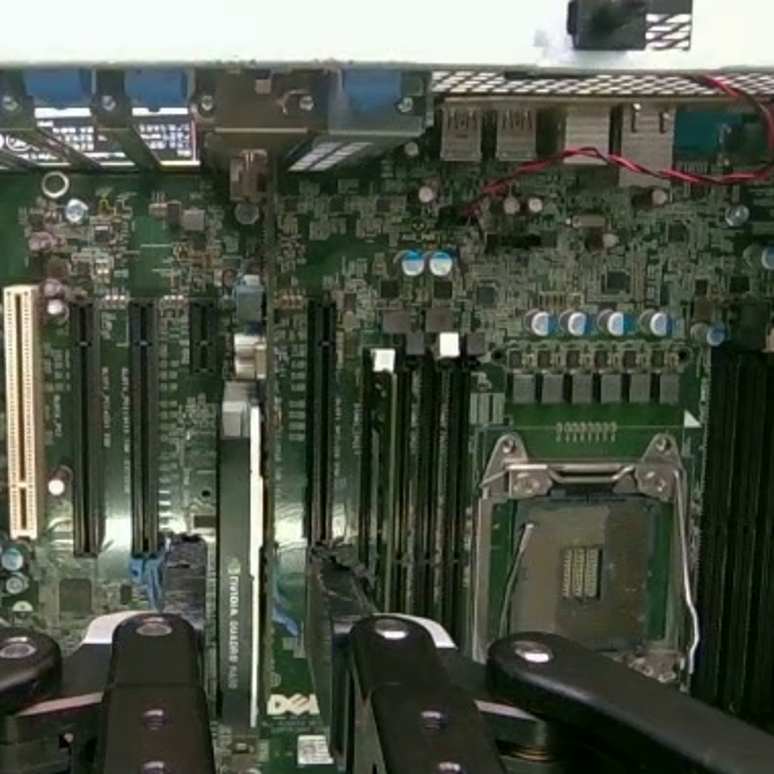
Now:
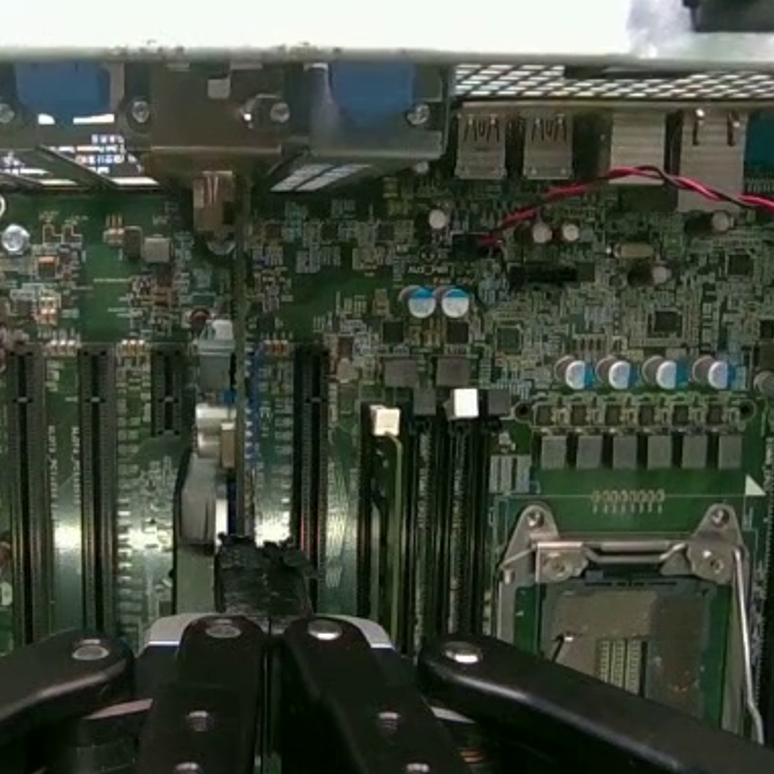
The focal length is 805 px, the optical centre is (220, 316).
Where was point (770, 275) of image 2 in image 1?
[703, 242]
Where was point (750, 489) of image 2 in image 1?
[688, 422]
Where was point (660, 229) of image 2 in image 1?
[611, 203]
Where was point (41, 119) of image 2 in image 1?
[135, 108]
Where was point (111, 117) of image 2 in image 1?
[185, 107]
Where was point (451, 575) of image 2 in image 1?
[438, 493]
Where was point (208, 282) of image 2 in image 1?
[236, 247]
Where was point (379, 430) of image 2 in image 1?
[378, 367]
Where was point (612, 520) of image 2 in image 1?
[572, 447]
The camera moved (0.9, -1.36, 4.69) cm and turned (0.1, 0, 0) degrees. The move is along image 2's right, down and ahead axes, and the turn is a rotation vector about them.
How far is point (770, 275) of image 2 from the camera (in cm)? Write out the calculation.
Match in image 1: (703, 242)
Lens distortion: too large to triangulate
Estimated depth ≈ 23.1 cm
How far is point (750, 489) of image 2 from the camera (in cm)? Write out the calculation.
Match in image 1: (688, 422)
Lens distortion: too large to triangulate
Estimated depth ≈ 23.6 cm
